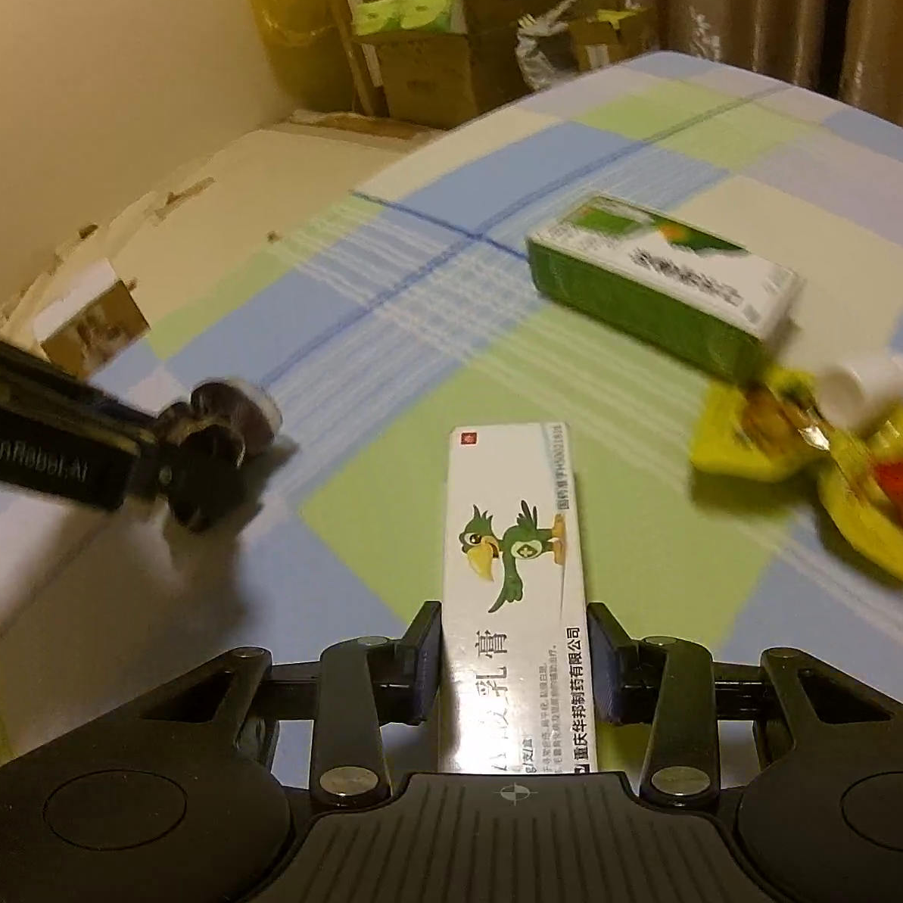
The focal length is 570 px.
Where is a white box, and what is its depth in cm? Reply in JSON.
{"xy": [517, 660], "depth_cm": 12.8}
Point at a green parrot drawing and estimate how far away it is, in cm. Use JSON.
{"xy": [521, 540], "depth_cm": 14.5}
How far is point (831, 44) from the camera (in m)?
0.902
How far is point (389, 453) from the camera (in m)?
0.216
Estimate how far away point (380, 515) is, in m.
0.200
